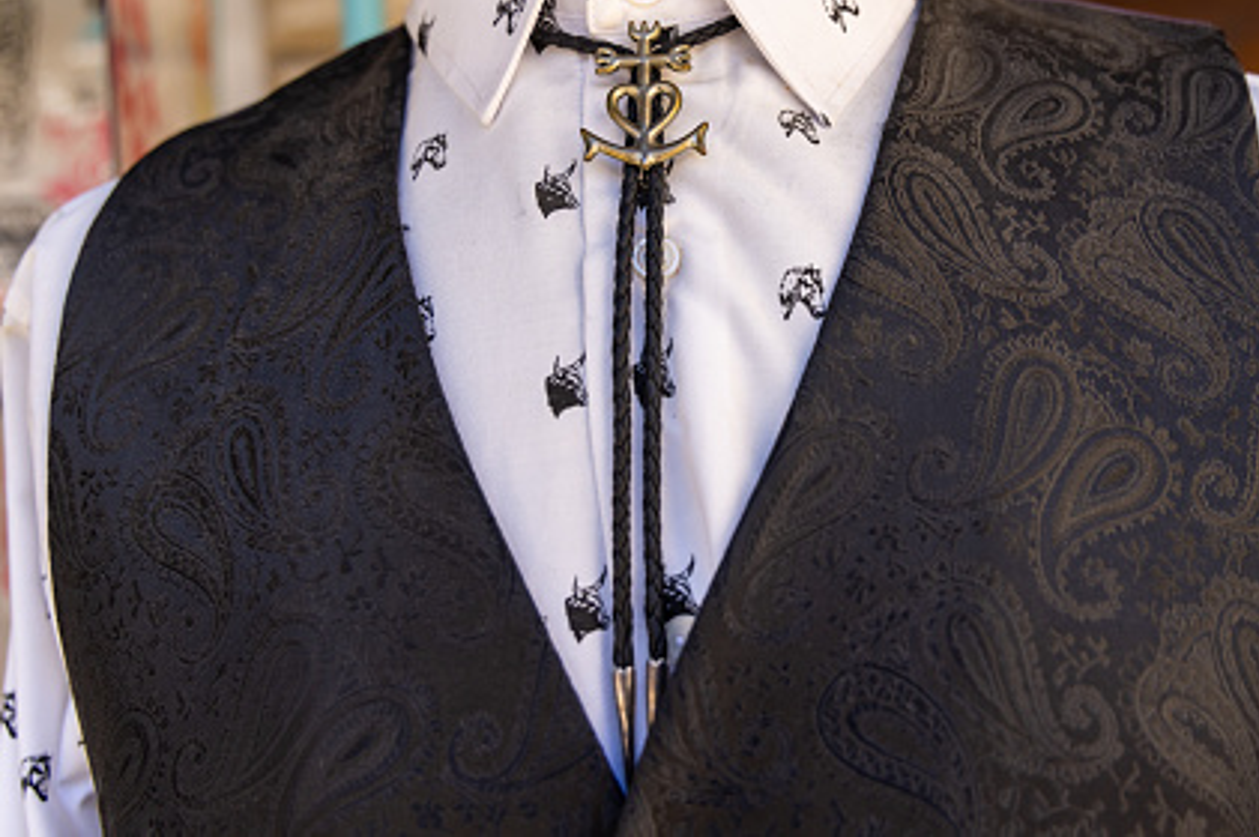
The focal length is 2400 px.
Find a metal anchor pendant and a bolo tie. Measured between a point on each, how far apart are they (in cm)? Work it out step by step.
Metal anchor pendant: pixel (647, 103), depth: about 65.7 cm
Bolo tie: pixel (650, 195), depth: about 65.3 cm
Gap across the image: about 2.6 cm
Depth gap = 65.7 - 65.3 = 0.4 cm
Distance = sqrt(gap across the image^2 + depth gap^2) = sqrt(2.6^2 + 0.4^2) = 2.6 cm
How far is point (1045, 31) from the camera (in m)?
0.694
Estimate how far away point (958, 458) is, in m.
0.618
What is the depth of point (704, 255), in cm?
65.4
